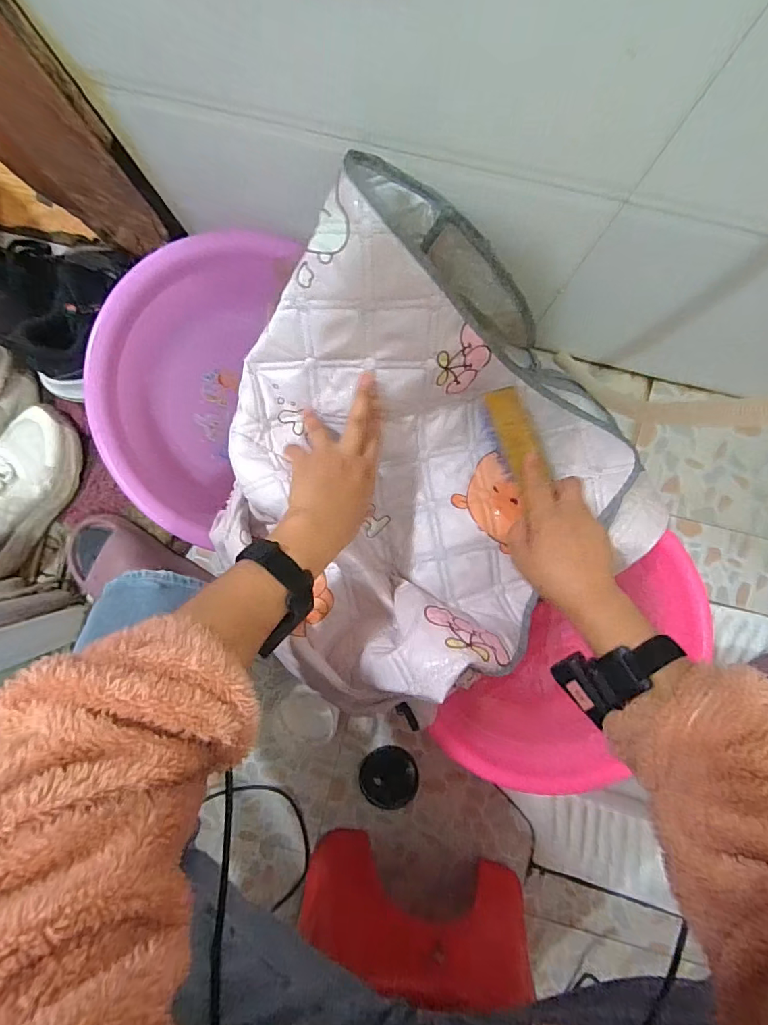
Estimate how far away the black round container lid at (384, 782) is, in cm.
66.4
